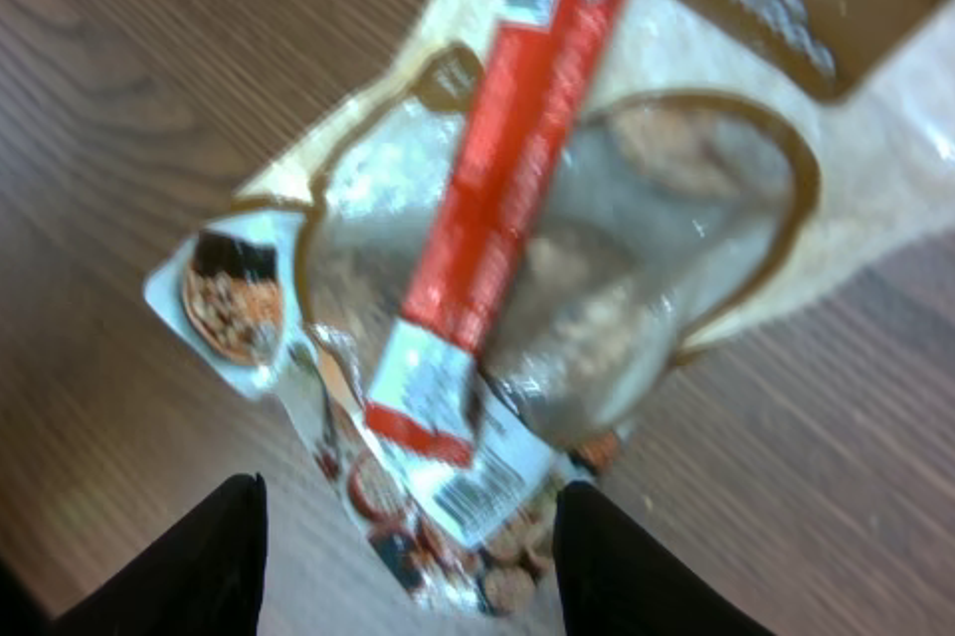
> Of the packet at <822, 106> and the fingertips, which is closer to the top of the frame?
The packet at <822, 106>
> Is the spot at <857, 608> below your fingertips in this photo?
Yes
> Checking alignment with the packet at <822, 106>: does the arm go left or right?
Right
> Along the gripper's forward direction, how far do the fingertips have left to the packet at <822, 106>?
79 mm
